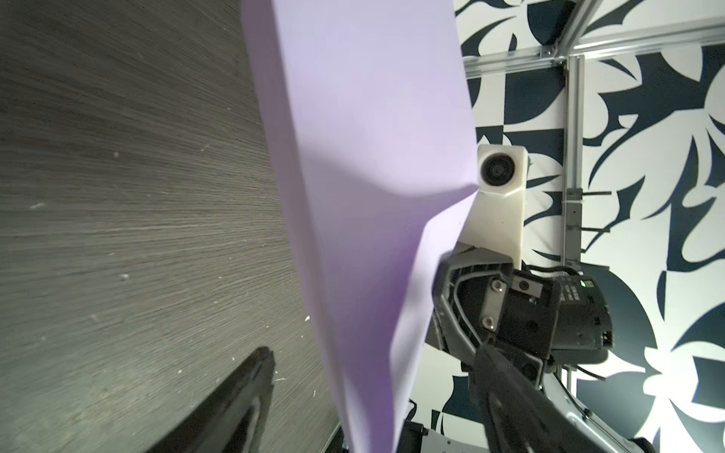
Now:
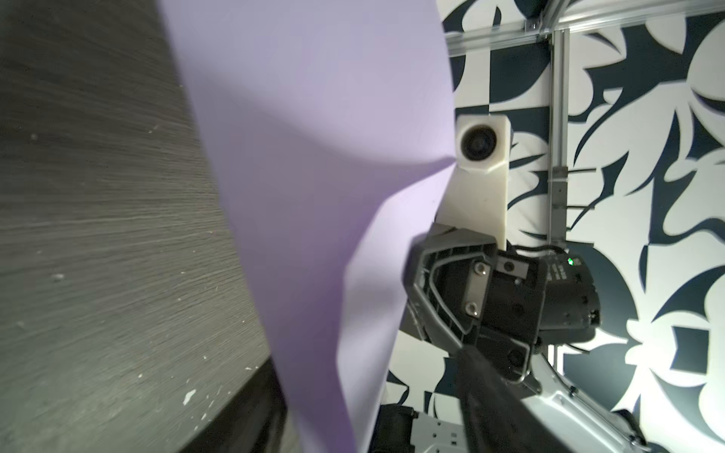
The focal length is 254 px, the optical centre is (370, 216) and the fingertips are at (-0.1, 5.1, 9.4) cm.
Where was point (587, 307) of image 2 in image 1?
[599, 328]
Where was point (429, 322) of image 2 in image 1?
[451, 332]
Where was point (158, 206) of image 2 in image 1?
[204, 216]
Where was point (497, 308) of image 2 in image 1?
[512, 324]
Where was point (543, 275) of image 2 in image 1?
[556, 295]
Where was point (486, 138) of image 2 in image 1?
[505, 166]
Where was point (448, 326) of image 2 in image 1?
[467, 336]
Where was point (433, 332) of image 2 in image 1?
[452, 342]
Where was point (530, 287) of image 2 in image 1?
[544, 306]
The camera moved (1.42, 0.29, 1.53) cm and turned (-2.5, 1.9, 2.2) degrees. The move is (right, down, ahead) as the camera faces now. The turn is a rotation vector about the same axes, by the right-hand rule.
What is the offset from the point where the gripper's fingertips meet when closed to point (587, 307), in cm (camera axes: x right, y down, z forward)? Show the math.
In image 1: (599, 328)
Lens distortion: small
Corrected for the turn = (599, 328) rotated by (2.5, -1.9, -2.2) degrees = (584, 304)
Parallax in x = 584 - 587 = -3 px, too small to triangulate
Depth ≈ 18.5 cm
Right of the camera ≈ 15.8 cm
Down from the camera ≈ 6.3 cm
Offset = (right, down, depth) - fingertips = (15.8, 6.3, 18.5) - (-0.1, 5.1, 9.4) = (15.9, 1.2, 9.1) cm
Between the fingers? no
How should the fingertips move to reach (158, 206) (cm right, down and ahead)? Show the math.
In image 1: (204, 216)
Lens distortion: small
Corrected for the turn = (204, 216) rotated by (2.5, -1.9, -2.2) degrees = (192, 211)
Parallax in x = 192 - 158 = 34 px
Pixels from centre = 192 - 370 = -178 px
Depth = (focal length * move right - pixels from centre * move ahead) / parallax = (254 * 1.42 - (-178) * 1.53) / 34 = (360.68 - (-272.34)) / 34 = 633.02 / 34 = 18.6 cm
Right of the camera ≈ -15.7 cm
Down from the camera ≈ -0.7 cm
Offset = (right, down, depth) - fingertips = (-15.7, -0.7, 18.6) - (-0.1, 5.1, 9.4) = (-15.6, -5.8, 9.2) cm
Between the fingers? no
